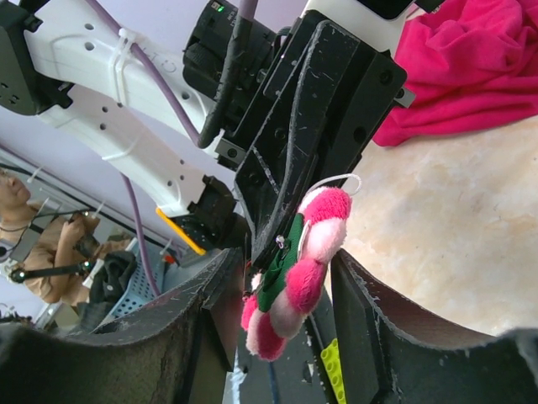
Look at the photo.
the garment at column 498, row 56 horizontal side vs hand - right
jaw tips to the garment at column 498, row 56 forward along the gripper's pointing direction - 213 mm
